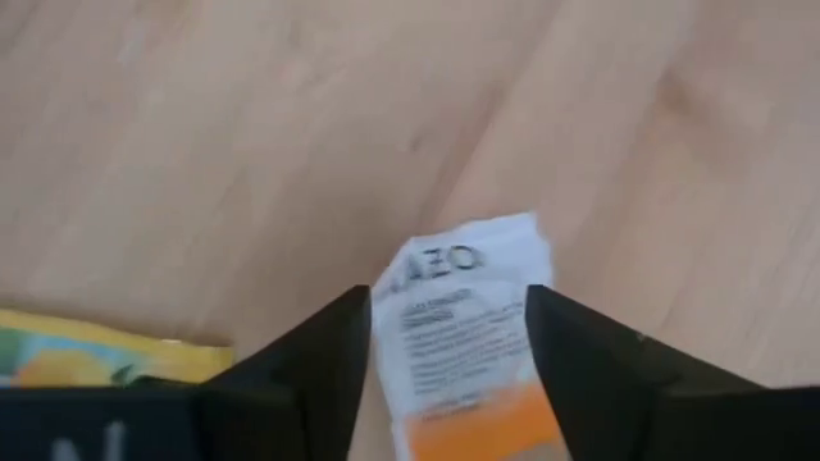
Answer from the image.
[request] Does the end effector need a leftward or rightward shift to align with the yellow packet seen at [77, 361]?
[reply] My answer: left.
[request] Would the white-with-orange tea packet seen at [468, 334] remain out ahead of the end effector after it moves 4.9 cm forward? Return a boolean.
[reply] false
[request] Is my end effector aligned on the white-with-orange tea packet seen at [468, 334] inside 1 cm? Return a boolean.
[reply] false
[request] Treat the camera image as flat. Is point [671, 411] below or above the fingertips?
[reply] In the camera image, point [671, 411] is below the fingertips.
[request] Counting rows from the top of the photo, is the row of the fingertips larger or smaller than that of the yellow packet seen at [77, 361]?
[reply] The row number is smaller for the fingertips.
